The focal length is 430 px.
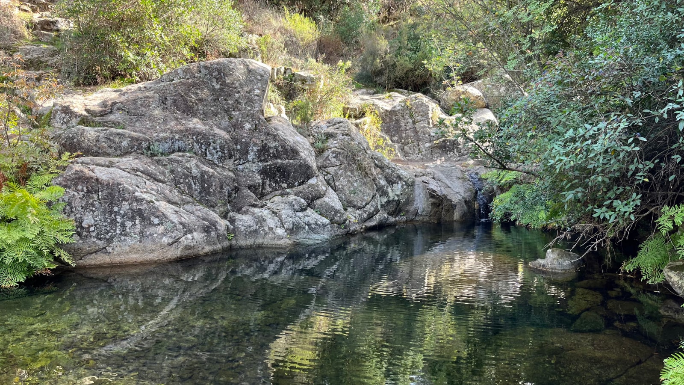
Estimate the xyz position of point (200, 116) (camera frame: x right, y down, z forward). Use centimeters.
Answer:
(-397, -212, 1207)

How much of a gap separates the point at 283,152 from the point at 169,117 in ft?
10.4

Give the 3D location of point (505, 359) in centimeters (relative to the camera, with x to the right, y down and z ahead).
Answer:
(184, 189, 484)

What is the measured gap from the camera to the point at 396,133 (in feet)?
70.7

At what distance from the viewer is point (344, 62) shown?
24.3m

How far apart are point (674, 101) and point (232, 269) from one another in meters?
7.68

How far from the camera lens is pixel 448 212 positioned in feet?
55.8

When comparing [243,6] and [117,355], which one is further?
[243,6]

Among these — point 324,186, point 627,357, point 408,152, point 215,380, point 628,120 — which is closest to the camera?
point 215,380

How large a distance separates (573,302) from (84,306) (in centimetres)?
749

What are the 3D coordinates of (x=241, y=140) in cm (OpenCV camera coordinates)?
(-281, -144, 1202)

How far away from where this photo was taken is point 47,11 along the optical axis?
59.3ft

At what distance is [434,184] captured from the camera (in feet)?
55.7

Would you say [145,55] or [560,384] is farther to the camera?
[145,55]

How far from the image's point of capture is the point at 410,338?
5402mm

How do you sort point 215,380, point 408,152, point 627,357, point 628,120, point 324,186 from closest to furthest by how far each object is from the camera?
point 215,380, point 627,357, point 628,120, point 324,186, point 408,152

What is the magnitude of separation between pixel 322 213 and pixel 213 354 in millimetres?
7807

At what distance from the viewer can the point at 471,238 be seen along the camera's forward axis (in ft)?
43.6

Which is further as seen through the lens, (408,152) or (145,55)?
(408,152)

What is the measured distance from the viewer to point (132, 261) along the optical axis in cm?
867

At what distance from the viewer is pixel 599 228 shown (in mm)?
7246

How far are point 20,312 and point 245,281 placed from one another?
3237mm

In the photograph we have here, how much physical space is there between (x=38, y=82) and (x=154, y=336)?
1156cm
